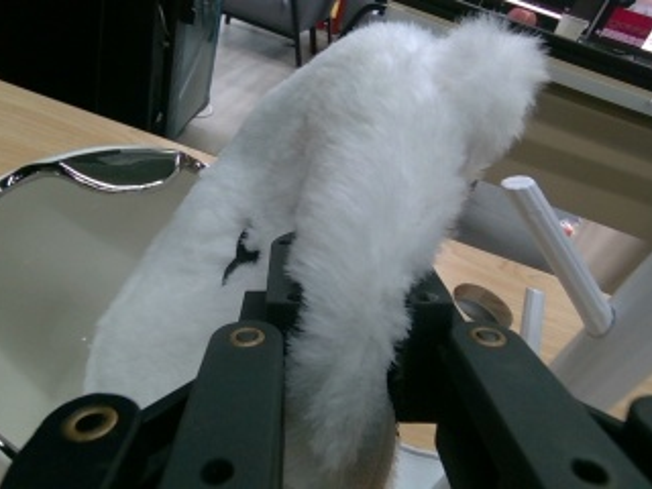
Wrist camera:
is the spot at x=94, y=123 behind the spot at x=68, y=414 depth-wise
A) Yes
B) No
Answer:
A
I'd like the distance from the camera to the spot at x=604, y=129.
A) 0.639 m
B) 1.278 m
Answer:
B
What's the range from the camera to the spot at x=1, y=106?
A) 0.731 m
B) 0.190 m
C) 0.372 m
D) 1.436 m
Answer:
C
